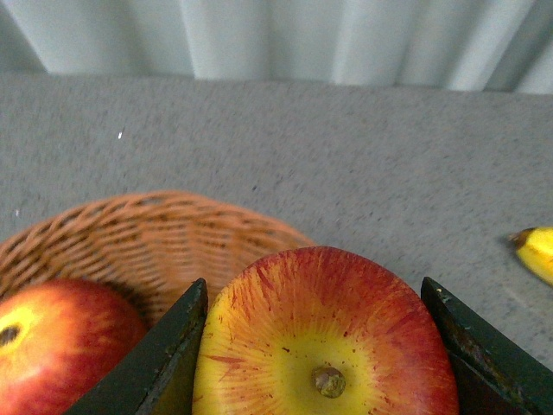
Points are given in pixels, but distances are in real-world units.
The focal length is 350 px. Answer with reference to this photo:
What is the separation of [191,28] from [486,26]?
260 millimetres

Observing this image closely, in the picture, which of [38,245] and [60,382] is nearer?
[60,382]

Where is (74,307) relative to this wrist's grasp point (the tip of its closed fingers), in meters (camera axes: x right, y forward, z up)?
(-0.094, 0.043, -0.019)

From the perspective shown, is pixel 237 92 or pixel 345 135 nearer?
pixel 345 135

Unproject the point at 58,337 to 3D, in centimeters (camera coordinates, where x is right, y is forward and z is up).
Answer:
(-8.6, 13.5, -4.9)

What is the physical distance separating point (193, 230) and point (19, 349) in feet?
0.289

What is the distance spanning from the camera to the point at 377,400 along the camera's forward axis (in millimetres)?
71

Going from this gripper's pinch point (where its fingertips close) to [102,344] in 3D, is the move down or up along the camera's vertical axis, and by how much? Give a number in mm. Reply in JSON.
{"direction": "down", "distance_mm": 34}

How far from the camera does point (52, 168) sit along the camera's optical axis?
0.933 ft

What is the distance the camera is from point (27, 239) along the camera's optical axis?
171mm

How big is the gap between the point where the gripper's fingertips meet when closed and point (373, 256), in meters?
0.150

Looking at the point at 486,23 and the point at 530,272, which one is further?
the point at 486,23

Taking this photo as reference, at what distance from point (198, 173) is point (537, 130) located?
1.010 feet

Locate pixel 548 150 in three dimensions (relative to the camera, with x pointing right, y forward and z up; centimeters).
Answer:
(23.9, 29.9, 5.4)

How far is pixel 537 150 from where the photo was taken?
0.299 meters

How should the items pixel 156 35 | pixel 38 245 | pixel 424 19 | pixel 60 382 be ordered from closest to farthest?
pixel 60 382 < pixel 38 245 < pixel 424 19 < pixel 156 35

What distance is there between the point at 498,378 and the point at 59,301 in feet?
0.512

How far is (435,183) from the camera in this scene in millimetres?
277

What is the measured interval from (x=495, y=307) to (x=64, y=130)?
1.216ft

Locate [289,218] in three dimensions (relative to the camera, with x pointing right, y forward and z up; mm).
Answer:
(10, 254, -4)

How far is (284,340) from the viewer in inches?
3.01

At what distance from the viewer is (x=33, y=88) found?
34.3cm

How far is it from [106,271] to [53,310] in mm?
52

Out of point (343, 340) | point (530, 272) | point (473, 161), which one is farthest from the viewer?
point (473, 161)

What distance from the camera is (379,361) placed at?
74 millimetres

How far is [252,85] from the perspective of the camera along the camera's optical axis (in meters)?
0.346

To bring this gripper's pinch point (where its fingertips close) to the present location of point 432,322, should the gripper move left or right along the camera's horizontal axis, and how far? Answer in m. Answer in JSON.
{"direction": "right", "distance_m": 0.029}
